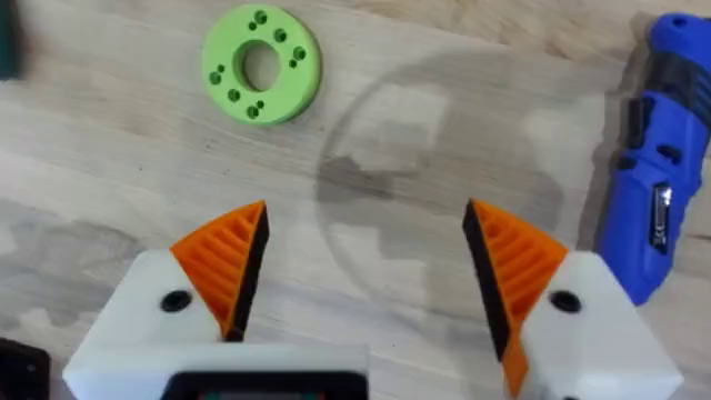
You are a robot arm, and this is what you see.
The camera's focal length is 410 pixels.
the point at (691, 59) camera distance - 0.260 meters
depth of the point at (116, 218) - 0.372 meters
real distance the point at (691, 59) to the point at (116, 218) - 0.463 meters
